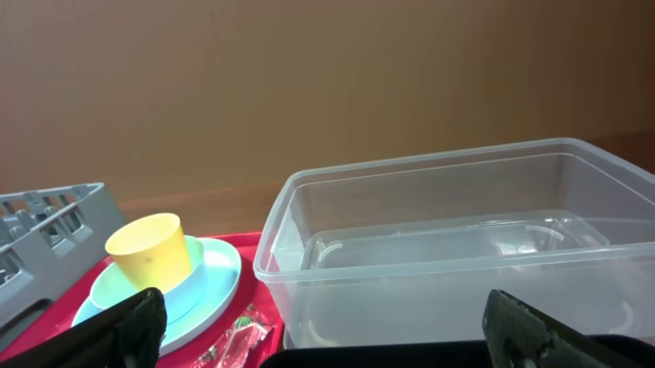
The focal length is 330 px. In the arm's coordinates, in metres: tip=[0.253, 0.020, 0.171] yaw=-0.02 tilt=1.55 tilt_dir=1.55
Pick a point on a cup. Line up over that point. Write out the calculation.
Cup: pixel (151, 250)
Going straight down, the gripper lands: below the image
Gap right in the image ≈ -0.191 m
Gap up in the image ≈ 0.194 m
Image right, in the arm's axes = (cos(yaw), sin(yaw)) = (cos(-0.02), sin(-0.02)) = (1.000, -0.020)
Image up, in the arm's axes = (-sin(yaw), cos(yaw)) = (0.020, 1.000)
Move = gap right · image right + gap up · image up = -0.191 · (1.000, -0.020) + 0.194 · (0.020, 1.000) = (-0.187, 0.198) m
New position = tip + move = (0.253, 0.020) + (-0.187, 0.198) = (0.066, 0.218) m
Distance to move = √((-0.187)² + 0.198²) = 0.272 m
Lined up already (within 0.02 m)? 0.272 ≥ 0.02, so no
